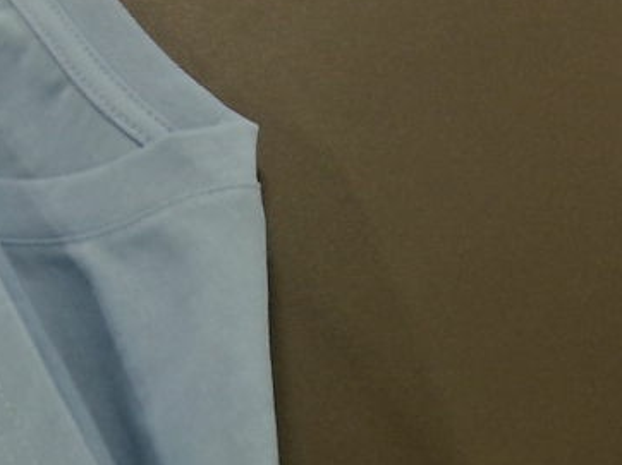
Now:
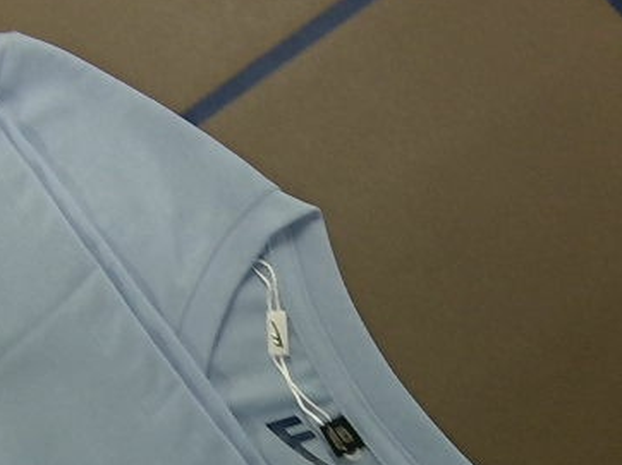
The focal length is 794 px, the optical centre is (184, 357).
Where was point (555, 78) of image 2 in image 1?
out of view
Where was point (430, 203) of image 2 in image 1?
out of view
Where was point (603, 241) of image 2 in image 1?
out of view
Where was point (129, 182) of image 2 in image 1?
out of view
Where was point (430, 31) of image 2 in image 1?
out of view
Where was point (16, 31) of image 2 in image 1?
out of view
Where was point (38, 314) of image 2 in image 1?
out of view
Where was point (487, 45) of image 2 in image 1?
out of view
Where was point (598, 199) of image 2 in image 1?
out of view
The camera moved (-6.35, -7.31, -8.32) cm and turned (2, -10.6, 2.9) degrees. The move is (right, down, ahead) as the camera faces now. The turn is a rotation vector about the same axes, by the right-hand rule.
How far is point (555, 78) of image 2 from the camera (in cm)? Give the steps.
In image 1: out of view, so can't triangulate
Estimated depth ≈ 31.0 cm
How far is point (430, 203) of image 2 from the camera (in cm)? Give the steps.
In image 1: out of view, so can't triangulate
Estimated depth ≈ 31.4 cm
